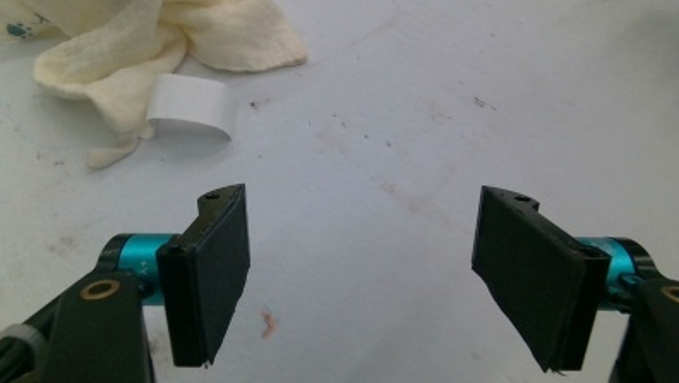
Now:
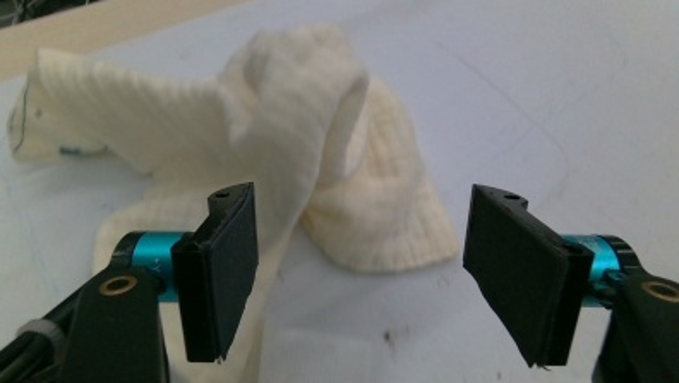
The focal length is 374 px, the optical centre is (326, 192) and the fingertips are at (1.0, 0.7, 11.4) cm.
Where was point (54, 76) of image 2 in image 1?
out of view
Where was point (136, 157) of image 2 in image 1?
[64, 20]
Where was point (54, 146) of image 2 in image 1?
[2, 23]
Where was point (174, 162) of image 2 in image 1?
[92, 18]
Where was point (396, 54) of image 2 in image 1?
out of view
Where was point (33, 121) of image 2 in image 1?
out of view
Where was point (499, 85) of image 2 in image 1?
out of view
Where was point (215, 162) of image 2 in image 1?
[118, 4]
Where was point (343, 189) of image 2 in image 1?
[211, 14]
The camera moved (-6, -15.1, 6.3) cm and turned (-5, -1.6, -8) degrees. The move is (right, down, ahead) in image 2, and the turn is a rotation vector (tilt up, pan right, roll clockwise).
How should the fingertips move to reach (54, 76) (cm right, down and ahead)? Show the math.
Match in image 1: out of view, so can't triangulate
Depth ~ 17.2 cm
Right of the camera ~ -12.7 cm
Down from the camera ~ -5.4 cm
Offset = (right, down, depth) - fingertips = (-12.7, -5.4, 17.2) - (1.0, 0.7, 11.4) = (-13.7, -6.1, 5.8) cm
Between the fingers? no
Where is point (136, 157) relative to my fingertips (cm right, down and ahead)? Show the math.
Match in image 1: (64, 20)
Lens distortion: small
Without the rotation = (64, 20) rotated by (5, 1.6, 8) degrees = (96, -53)
Disparity in y = -53 - 157 = -210 px
Pixels from centre = -53 - 192 = -245 px
Depth = (focal length * move down - pixels from centre * move ahead) / disparity = (374 * (-15.1) - (-245) * 6.3) / (-210) = (-5647.4 - (-1543.5)) / (-210) = -4103.9 / (-210) = 19.5 cm
Right of the camera = (x - centre x) * depth / focal length = (136 - 326) * 19.5 / 374 = -9.9 cm
Down from the camera = (y - centre y) * depth / focal length = (157 - 192) * 19.5 / 374 = -1.8 cm
Offset = (right, down, depth) - fingertips = (-9.9, -1.8, 19.5) - (1.0, 0.7, 11.4) = (-10.9, -2.5, 8.1) cm
Between the fingers? no
